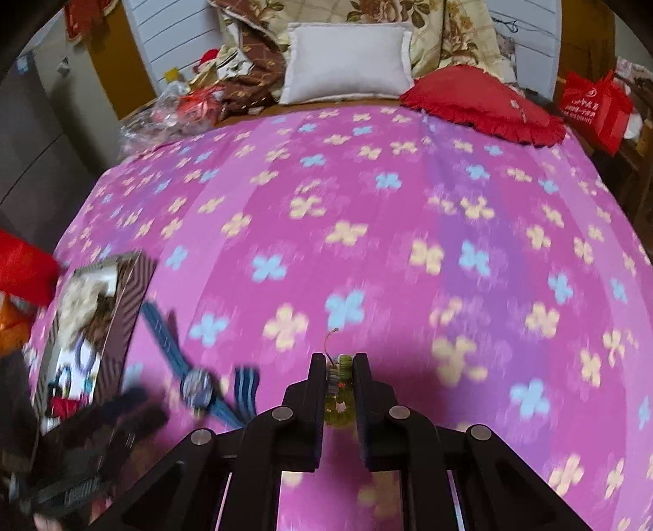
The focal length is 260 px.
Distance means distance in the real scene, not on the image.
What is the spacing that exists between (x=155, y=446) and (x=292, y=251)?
25.7 cm

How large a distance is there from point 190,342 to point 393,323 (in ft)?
0.66

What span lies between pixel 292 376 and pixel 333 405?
0.344 feet

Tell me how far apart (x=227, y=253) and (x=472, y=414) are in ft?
1.00

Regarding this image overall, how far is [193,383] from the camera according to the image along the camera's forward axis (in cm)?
19.7

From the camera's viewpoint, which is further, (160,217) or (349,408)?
(160,217)

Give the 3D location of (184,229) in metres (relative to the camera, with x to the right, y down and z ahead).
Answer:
(-0.214, -0.058, 0.355)

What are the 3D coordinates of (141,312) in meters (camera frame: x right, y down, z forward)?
(-0.238, 0.053, 0.274)

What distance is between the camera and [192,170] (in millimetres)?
483

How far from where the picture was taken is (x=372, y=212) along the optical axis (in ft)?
1.01

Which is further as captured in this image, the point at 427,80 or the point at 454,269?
the point at 427,80

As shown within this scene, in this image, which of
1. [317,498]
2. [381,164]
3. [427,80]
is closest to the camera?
[317,498]

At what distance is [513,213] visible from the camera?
278 mm

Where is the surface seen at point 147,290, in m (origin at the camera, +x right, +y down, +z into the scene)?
(-0.241, 0.027, 0.295)

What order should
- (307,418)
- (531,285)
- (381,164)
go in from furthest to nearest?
(381,164)
(531,285)
(307,418)

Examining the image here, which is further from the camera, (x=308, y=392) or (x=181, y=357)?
(x=181, y=357)

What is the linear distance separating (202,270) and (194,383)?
5.62 inches

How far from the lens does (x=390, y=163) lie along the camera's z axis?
1.210ft

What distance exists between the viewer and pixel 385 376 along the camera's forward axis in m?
0.19

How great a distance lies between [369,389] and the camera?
8.1 cm

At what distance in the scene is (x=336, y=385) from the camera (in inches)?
4.20

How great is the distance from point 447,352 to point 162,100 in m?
1.16

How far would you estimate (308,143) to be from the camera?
0.45m
